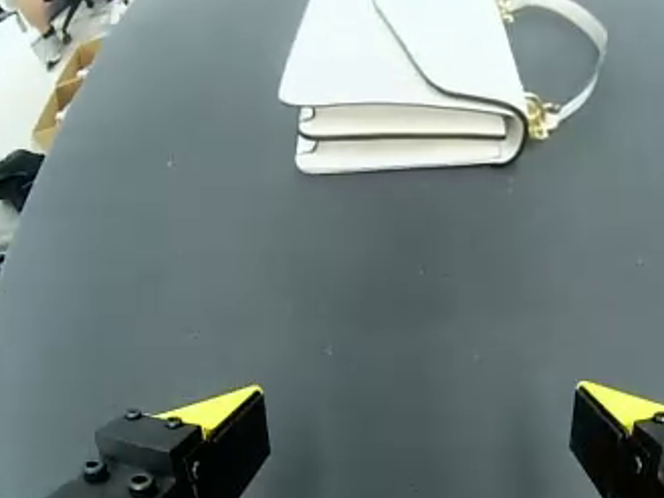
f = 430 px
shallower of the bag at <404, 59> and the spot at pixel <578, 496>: the spot at pixel <578, 496>
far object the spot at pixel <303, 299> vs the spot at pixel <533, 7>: the spot at pixel <533, 7>
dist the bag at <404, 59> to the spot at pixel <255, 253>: 133 millimetres
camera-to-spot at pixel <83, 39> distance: 1883 millimetres
